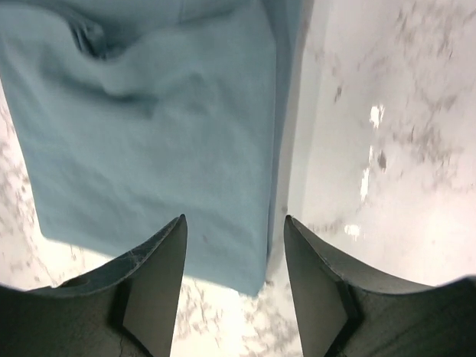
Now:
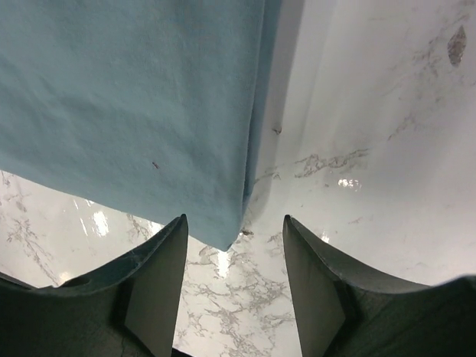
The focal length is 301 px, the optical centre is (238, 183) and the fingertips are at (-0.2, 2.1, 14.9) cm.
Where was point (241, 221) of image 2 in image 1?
[265, 273]
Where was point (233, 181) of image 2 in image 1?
[259, 245]
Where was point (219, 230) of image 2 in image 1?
[249, 281]
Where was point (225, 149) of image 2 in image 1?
[252, 225]
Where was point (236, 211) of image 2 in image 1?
[261, 265]
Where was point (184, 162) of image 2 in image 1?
[225, 235]
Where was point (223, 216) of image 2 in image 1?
[252, 270]
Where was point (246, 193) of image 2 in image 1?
[268, 253]
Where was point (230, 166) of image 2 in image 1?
[256, 235]
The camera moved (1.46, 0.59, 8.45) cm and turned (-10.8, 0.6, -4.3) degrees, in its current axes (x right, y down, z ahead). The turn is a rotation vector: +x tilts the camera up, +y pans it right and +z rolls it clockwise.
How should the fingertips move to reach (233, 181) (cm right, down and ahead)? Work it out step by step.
Same point in image 1: (259, 245)
Lens distortion: small
Without the rotation = (259, 245) rotated by (10.8, -0.6, 4.3) degrees = (253, 189)
Shift in x = 253 - 233 = 20 px
Pixels from centre = 253 - 238 = 15 px
Depth = (focal length * move right - pixels from centre * move ahead) / shift = (301 * 1.46 - 15 * 8.45) / 20 = (439.46 - 126.75) / 20 = 312.71 / 20 = 15.6 cm
Right of the camera = (x - centre x) * depth / focal length = (233 - 238) * 15.6 / 301 = -0.3 cm
Down from the camera = (y - centre y) * depth / focal length = (181 - 183) * 15.6 / 301 = -0.1 cm
Offset = (right, down, depth) - fingertips = (-0.3, -0.1, 15.6) - (-0.2, 2.1, 14.9) = (-0.1, -2.2, 0.7) cm
If I closed now, would that point be between the fingertips? no
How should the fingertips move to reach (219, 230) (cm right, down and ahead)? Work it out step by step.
Same point in image 1: (249, 281)
Lens distortion: small, but the parallax is too slight for a reliable depth
Depth by eye ~ 18.5 cm
Right of the camera = (x - centre x) * depth / focal length = (219 - 238) * 18.5 / 301 = -1.2 cm
Down from the camera = (y - centre y) * depth / focal length = (230 - 183) * 18.5 / 301 = 2.9 cm
Offset = (right, down, depth) - fingertips = (-1.2, 2.9, 18.5) - (-0.2, 2.1, 14.9) = (-1.0, 0.8, 3.6) cm
If I closed now, would that point be between the fingertips? no
